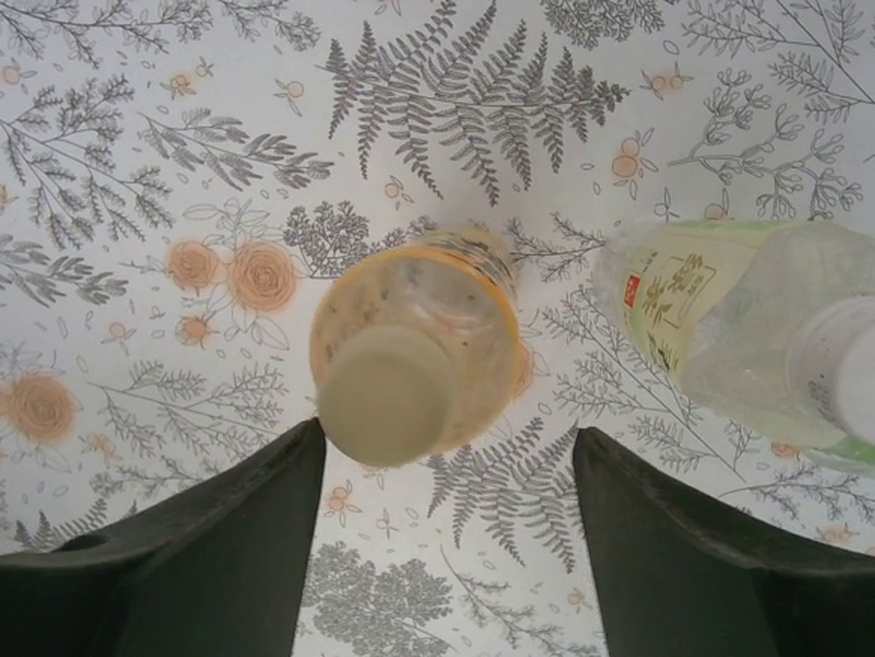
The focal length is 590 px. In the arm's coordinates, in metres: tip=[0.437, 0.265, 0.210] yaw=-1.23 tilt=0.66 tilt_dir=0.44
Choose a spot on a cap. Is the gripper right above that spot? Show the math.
Cap: at (387, 390)
Going straight down, the gripper lands at: (448, 434)
Error right in the picture: about -0.014 m
Error up in the picture: about 0.014 m
Picture right, in the arm's axes = (cos(yaw), sin(yaw)) = (cos(-1.23), sin(-1.23)) = (0.334, -0.942)
Picture up, in the arm's axes = (-sin(yaw), cos(yaw)) = (0.942, 0.334)
Move = error right * picture right + error up * picture up = -0.014 * (0.334, -0.942) + 0.014 * (0.942, 0.334) = (0.009, 0.018) m
Target = tip + move = (0.437, 0.265) + (0.009, 0.018) = (0.446, 0.283) m
Distance to move = sqrt(0.009^2 + 0.018^2) = 0.02012 m
Lined up (within 0.02 m)? 0.02012 >= 0.02, so no
